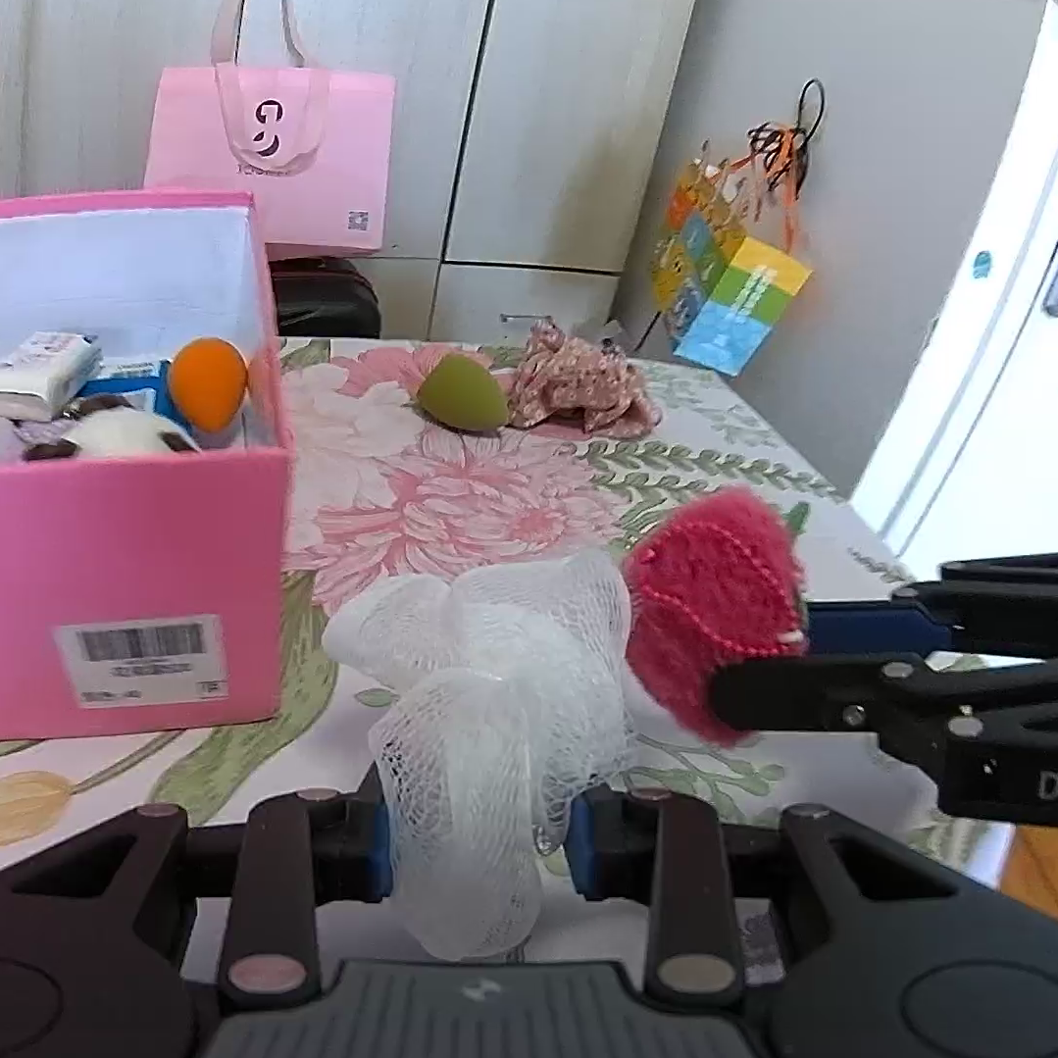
After exchanging the two side halves of this picture, would the right half contain the colourful bag seen at <722, 284>? Answer: no
To centre the colourful bag seen at <722, 284> in the photo, should the camera be panned right or left? Answer: right
